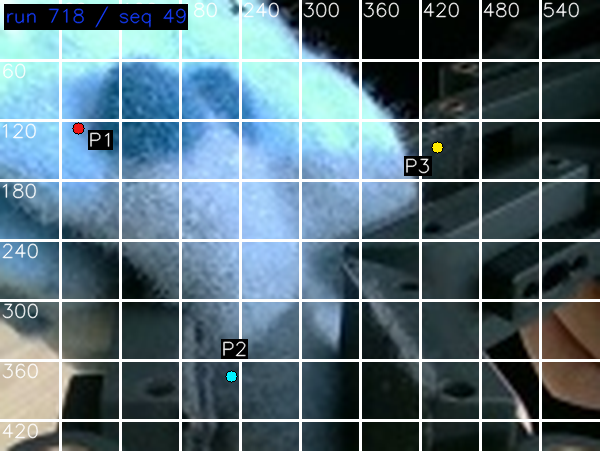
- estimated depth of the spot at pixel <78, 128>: 88 mm
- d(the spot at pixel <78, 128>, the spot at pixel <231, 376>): 32 mm
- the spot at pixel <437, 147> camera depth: 150 mm
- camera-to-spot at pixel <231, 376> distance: 92 mm
